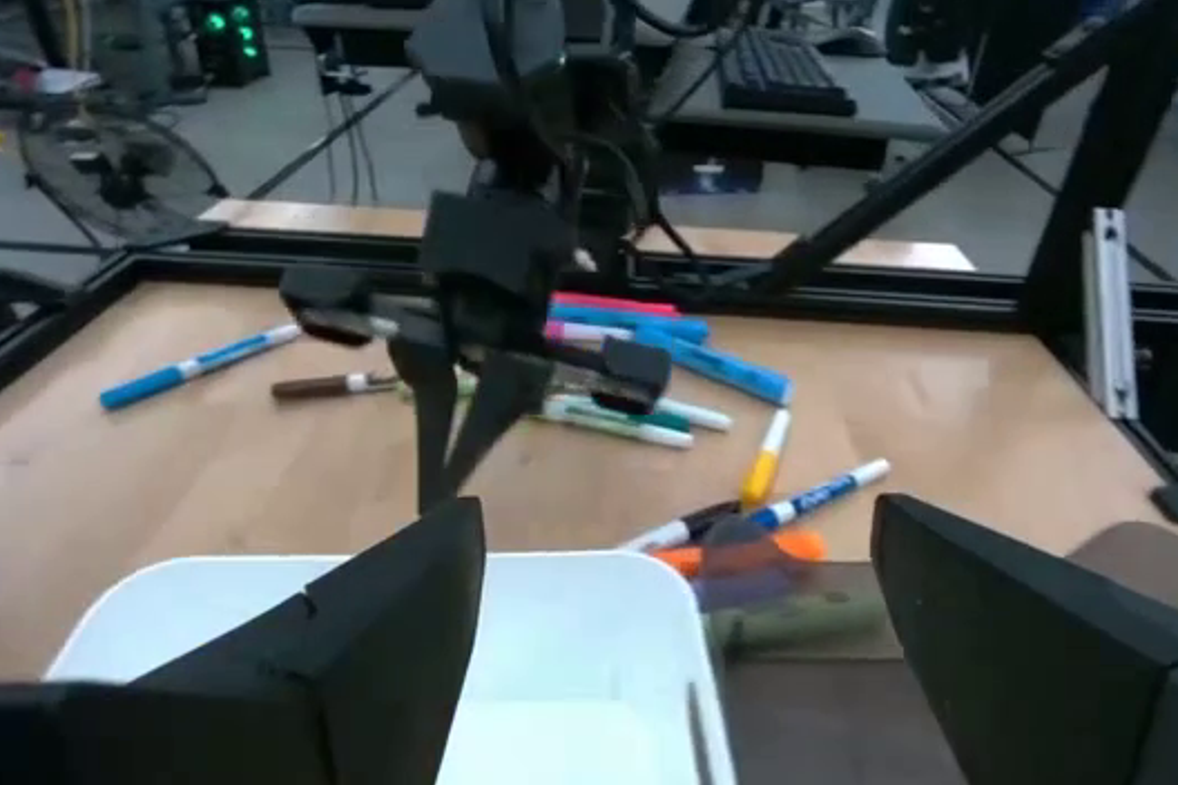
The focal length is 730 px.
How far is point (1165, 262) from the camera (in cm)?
267.5
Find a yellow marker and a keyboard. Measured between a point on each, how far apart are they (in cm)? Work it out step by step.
Yellow marker: at (766, 464), depth ~ 41.3 cm
Keyboard: at (775, 79), depth ~ 84.1 cm
Gap in the image plane ~ 42.3 cm
Depth gap = 84.1 - 41.3 = 42.8 cm
Total distance = sqrt(gap in the image plane**2 + depth gap**2) = sqrt(42.3**2 + 42.8**2) = 60.2 cm
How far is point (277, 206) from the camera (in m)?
0.69
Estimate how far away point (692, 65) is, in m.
0.90
